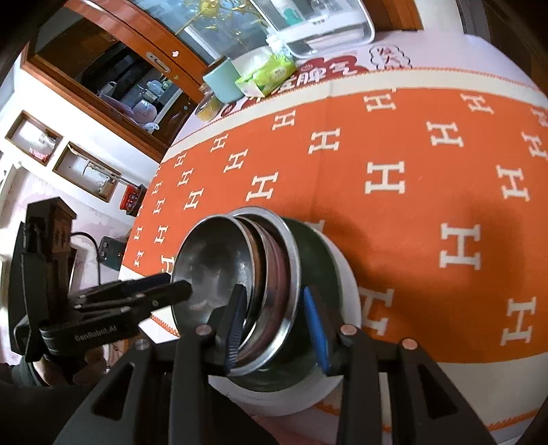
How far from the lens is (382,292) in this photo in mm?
168

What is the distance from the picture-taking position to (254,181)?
315 mm

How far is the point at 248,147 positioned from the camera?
0.365 meters

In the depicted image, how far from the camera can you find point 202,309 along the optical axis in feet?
0.551

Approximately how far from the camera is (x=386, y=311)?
15.9 cm

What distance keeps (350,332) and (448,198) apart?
0.185 meters

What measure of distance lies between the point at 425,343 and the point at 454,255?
0.083 metres

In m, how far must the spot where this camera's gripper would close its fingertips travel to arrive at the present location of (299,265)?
0.024

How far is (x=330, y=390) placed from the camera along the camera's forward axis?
14.0 centimetres

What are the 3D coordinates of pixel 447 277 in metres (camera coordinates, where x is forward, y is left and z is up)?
(0.138, -0.154, -0.037)

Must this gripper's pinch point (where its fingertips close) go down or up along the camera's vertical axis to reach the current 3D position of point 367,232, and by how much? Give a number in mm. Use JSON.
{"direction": "up", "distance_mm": 40}

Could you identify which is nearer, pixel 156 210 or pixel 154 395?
pixel 154 395

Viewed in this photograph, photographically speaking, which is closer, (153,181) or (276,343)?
(276,343)

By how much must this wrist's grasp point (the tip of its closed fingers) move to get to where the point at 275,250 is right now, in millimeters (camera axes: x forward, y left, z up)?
(11, 1, 27)

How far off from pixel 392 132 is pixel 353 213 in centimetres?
13.0

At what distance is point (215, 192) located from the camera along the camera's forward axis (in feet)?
1.186

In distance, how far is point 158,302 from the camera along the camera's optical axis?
0.142 meters

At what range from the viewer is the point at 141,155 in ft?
4.200

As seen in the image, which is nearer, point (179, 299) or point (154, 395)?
point (154, 395)

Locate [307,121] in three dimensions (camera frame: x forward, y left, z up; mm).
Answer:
(308, -53, 190)

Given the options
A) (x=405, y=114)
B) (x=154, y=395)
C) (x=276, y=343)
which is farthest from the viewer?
(x=405, y=114)

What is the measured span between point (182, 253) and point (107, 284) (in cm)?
10.6

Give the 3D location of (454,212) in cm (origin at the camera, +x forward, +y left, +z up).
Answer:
(15.0, -17.7, 2.3)

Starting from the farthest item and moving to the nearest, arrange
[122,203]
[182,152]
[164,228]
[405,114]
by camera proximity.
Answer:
[122,203]
[182,152]
[164,228]
[405,114]

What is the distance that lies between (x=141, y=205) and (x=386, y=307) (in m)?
0.710

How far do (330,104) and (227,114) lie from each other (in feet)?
1.062

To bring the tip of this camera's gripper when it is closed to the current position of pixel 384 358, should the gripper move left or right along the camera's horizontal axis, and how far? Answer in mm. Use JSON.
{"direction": "right", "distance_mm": 42}
